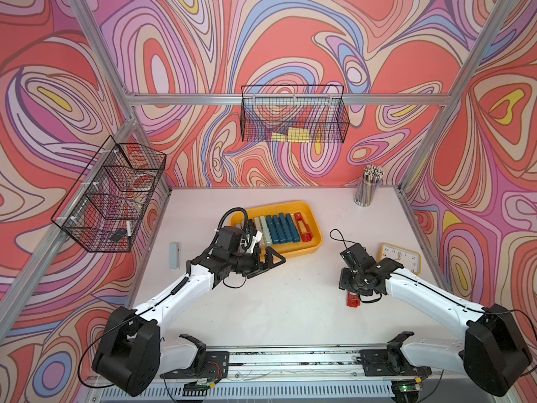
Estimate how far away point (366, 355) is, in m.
0.759
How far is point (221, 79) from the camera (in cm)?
88.5
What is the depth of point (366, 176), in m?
1.043
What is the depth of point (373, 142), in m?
1.082
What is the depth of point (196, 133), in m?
1.039
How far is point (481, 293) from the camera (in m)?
0.797
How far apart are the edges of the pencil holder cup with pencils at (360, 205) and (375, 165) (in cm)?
19.9
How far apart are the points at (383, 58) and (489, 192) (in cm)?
55.0
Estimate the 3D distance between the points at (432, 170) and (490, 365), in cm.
83.6
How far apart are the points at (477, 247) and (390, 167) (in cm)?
51.5
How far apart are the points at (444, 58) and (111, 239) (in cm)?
121.5
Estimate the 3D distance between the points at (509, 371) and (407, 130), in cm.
88.8
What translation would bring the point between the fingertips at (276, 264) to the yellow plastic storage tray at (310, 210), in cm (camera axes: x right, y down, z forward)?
14.7, -17.5, 25.5
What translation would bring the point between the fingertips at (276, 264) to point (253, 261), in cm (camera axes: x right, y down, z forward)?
-6.7, -2.5, -7.3
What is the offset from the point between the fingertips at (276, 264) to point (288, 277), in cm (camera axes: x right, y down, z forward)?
4.6, 7.7, 13.3
